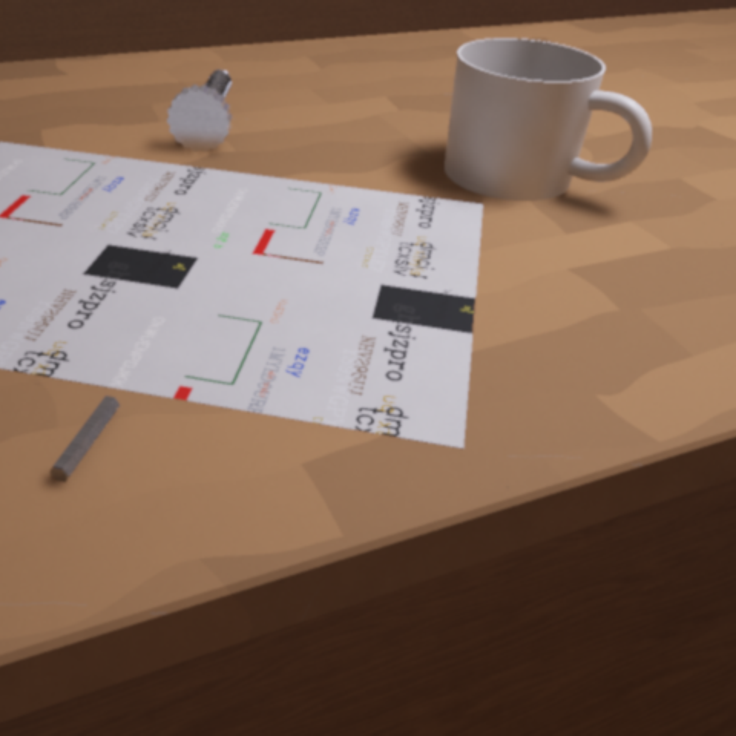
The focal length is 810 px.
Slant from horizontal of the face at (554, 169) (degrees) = 87 deg
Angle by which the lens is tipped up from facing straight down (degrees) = 53 deg
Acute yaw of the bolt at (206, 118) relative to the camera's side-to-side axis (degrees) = 88 deg
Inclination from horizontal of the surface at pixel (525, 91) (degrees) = 89 deg
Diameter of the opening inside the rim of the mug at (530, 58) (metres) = 0.08 m
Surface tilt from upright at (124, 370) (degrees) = 90 deg
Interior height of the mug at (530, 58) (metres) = 0.07 m
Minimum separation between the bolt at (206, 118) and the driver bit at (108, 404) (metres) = 0.25 m
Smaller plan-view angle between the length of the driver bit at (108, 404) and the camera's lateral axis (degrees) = 79 deg
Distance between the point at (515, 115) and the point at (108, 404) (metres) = 0.28 m
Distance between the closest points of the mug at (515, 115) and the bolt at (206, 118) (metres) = 0.13 m
